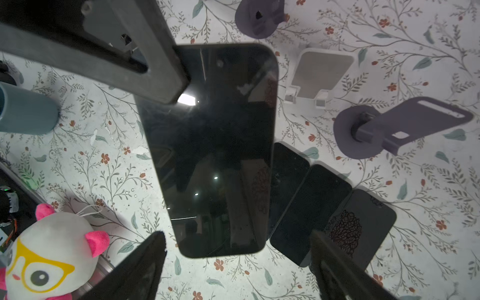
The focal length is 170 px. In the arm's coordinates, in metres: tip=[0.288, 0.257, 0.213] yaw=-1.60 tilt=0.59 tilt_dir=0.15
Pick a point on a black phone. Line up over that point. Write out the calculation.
Black phone: pixel (324, 190)
Where the gripper would land: (241, 225)
Offset right in the image ≈ 0.118 m
Offset up in the image ≈ 0.004 m
Image right, in the arm's axes = (cos(yaw), sin(yaw)) = (cos(-1.60), sin(-1.60)) = (-0.029, -1.000)
Image up, in the arm's axes = (-sin(yaw), cos(yaw)) = (1.000, -0.029)
Move = offset right · image right + offset up · image up = 0.118 · (-0.029, -1.000) + 0.004 · (1.000, -0.029) = (0.001, -0.118) m
Goal = tip + move = (0.288, 0.257) + (0.001, -0.118) = (0.289, 0.139) m
Length of the move = √(0.001² + (-0.118)²) = 0.118 m
Lined up to begin with (within 0.02 m)? 0.118 ≥ 0.02, so no
